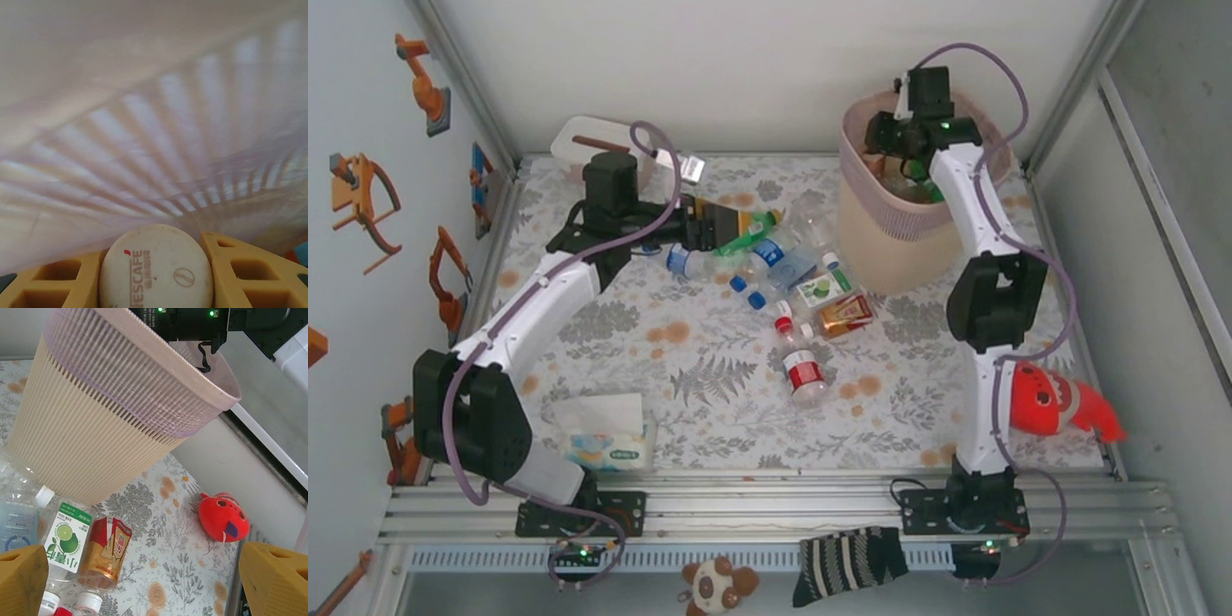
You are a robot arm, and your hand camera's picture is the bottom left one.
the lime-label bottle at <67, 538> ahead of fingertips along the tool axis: 19.8 centimeters
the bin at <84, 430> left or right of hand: Left
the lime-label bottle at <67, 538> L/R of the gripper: Left
